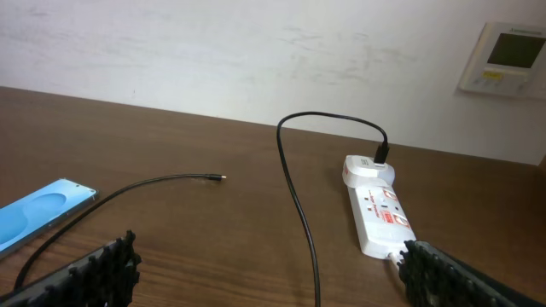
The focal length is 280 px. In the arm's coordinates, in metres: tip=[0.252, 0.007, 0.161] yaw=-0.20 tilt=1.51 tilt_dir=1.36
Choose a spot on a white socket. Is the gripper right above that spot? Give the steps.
White socket: at (380, 209)
Spot straight below the gripper: below the picture
Offset right in the picture ≈ 0.159 m
Offset up in the picture ≈ 0.216 m
Picture right, in the arm's axes = (cos(yaw), sin(yaw)) = (cos(-0.20), sin(-0.20)) = (0.980, -0.199)
Picture up, in the arm's axes = (-sin(yaw), cos(yaw)) = (0.199, 0.980)
Move = offset right × picture right + offset up × picture up = 0.159 × (0.980, -0.199) + 0.216 × (0.199, 0.980) = (0.199, 0.180) m
Target = tip + move = (0.252, 0.007) + (0.199, 0.180) = (0.451, 0.187) m
Length of the move = √(0.199² + 0.180²) = 0.268 m
Lined up (within 0.02 m)? 0.268 ≥ 0.02, so no
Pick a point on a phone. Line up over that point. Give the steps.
Phone: at (38, 212)
Spot straight below the gripper: below the picture
Offset right in the picture ≈ -0.253 m
Offset up in the picture ≈ 0.179 m
Picture right, in the arm's axes = (cos(yaw), sin(yaw)) = (cos(-0.20), sin(-0.20)) = (0.980, -0.199)
Picture up, in the arm's axes = (-sin(yaw), cos(yaw)) = (0.199, 0.980)
Move = offset right × picture right + offset up × picture up = -0.253 × (0.980, -0.199) + 0.179 × (0.199, 0.980) = (-0.212, 0.226) m
Target = tip + move = (0.252, 0.007) + (-0.212, 0.226) = (0.040, 0.233) m
Length of the move = √((-0.212)² + 0.226²) = 0.310 m
Lined up before the move (within 0.02 m)? 0.310 ≥ 0.02, so no
